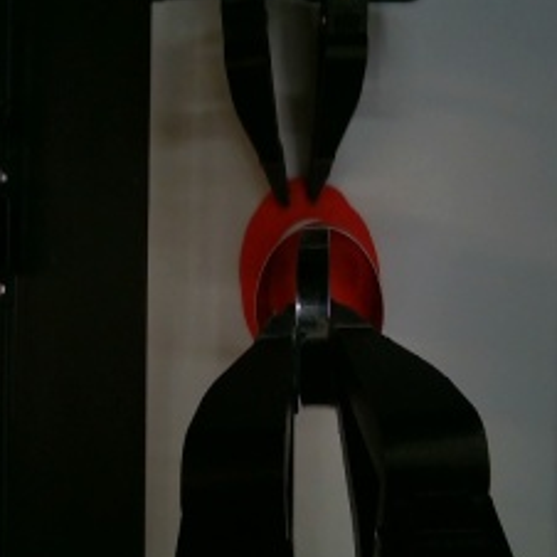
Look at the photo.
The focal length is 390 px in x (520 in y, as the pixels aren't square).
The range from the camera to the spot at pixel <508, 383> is 24.9 centimeters.
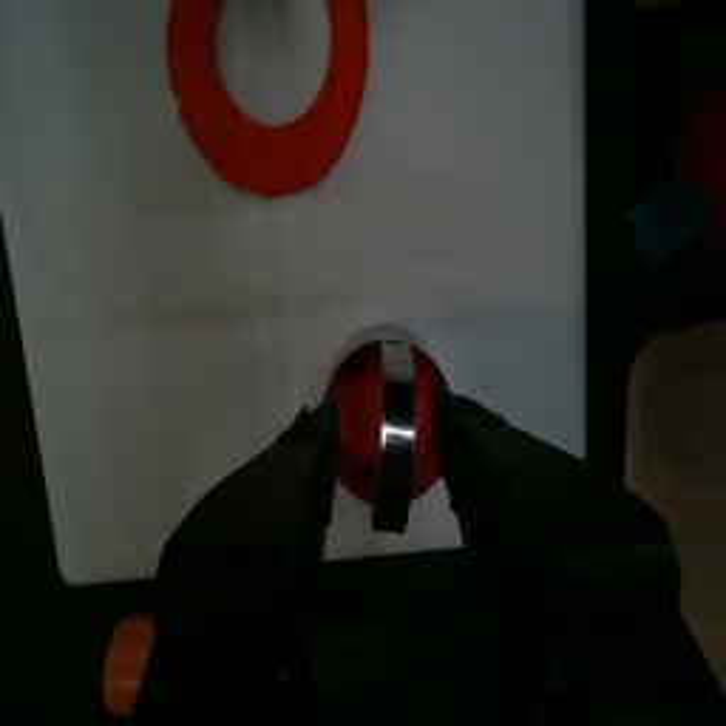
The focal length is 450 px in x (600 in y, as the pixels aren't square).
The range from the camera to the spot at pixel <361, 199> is 20.9 centimeters.
